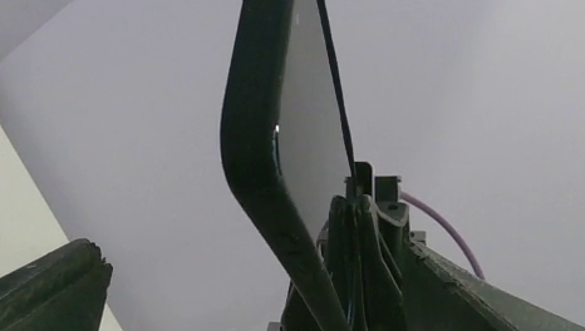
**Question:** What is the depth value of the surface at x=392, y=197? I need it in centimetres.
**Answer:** Around 37.8 centimetres.

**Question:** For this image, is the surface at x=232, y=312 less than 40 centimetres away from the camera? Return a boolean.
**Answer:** false

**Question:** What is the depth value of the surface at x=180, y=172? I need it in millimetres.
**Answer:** Its depth is about 790 millimetres.

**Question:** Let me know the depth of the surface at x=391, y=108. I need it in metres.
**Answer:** Estimated at 0.762 metres.

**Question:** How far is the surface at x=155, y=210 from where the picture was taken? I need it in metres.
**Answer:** 0.790 metres or so.

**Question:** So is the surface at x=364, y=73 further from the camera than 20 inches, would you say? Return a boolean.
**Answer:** true

